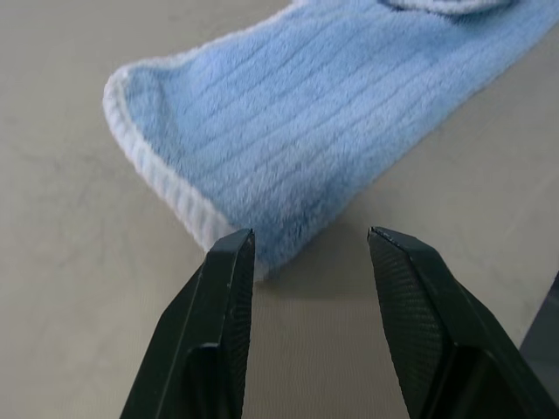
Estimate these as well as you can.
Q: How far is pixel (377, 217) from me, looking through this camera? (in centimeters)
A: From where the picture was taken, pixel (377, 217) is about 13.3 cm away.
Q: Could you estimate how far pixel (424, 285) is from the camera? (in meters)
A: The camera is separated from pixel (424, 285) by 0.068 m.
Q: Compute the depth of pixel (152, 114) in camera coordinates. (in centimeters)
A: Pixel (152, 114) appears at a camera distance of 14.2 cm.
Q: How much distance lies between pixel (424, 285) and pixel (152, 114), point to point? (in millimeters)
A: The actual distance between pixel (424, 285) and pixel (152, 114) is close to 123 mm.
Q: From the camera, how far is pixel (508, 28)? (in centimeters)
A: From the viewpoint of this photo, pixel (508, 28) is 16.6 cm away.
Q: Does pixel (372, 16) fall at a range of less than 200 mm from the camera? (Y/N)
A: Y
